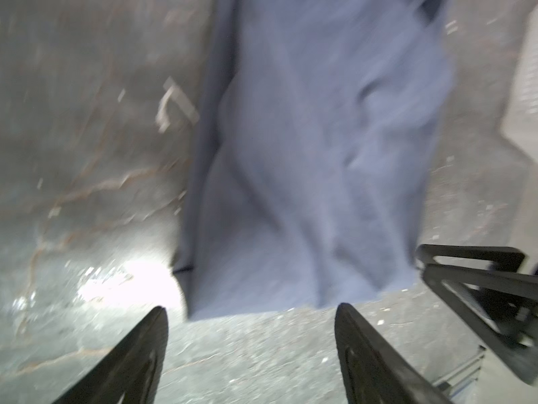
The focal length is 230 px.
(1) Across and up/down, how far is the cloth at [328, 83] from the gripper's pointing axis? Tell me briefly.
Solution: You'd move 0.05 metres to the right and 0.08 metres up.
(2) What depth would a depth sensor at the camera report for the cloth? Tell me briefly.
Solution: Its depth is about 0.14 metres.
